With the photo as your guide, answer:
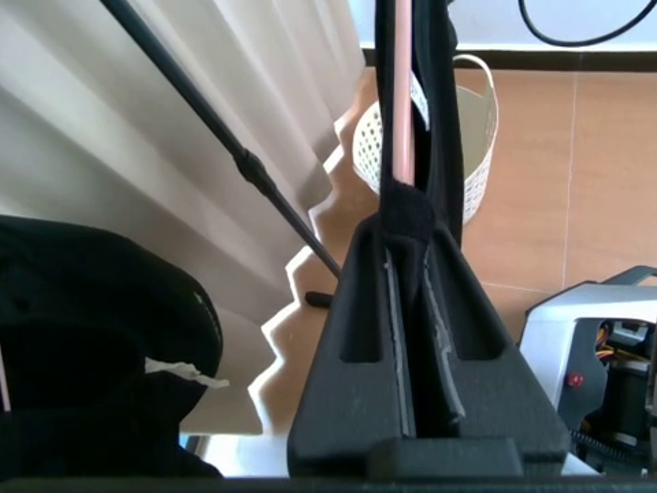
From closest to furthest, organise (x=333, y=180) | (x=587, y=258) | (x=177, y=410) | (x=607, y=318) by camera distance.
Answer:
(x=177, y=410)
(x=607, y=318)
(x=587, y=258)
(x=333, y=180)

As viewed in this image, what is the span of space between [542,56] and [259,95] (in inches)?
43.39

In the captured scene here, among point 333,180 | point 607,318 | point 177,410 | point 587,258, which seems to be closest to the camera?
point 177,410

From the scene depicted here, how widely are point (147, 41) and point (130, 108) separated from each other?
295mm

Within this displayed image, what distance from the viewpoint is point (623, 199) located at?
1.268 meters

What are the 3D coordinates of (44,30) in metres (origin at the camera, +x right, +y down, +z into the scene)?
(-0.347, -0.265, 0.570)

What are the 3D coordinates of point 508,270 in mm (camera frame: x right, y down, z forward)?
(545, 72, 1296)

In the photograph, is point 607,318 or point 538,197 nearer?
point 607,318

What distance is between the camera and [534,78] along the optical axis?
1526 mm

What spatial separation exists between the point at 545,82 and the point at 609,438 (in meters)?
1.184

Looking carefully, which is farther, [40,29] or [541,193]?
[541,193]

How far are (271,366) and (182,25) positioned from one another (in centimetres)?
97.7

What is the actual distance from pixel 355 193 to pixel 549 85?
788mm

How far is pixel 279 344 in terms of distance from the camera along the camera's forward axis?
142.2cm

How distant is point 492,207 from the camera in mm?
1394

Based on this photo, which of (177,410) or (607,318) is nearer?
(177,410)

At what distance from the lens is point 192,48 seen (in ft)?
2.613

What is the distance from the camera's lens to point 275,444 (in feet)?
4.243

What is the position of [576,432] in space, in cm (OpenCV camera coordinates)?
(51.1, 38.3, 86.2)

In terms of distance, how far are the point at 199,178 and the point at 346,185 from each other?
31.29 inches

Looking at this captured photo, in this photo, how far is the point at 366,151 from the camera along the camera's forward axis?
1.332 metres

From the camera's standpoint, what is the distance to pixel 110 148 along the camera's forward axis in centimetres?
69.7

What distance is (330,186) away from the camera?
151.2cm
